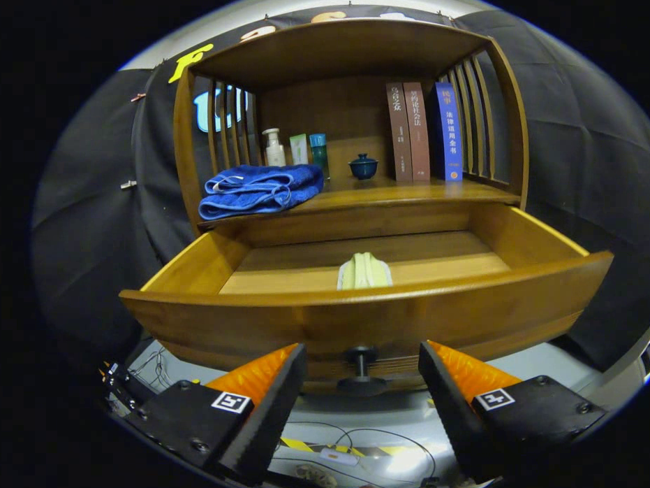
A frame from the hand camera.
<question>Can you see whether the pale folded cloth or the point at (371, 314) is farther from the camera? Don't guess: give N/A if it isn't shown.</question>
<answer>pale folded cloth</answer>
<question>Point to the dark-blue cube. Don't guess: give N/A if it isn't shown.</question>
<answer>N/A</answer>
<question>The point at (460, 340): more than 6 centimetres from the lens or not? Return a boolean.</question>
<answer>True</answer>
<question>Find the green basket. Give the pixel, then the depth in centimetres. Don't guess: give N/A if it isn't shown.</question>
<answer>N/A</answer>
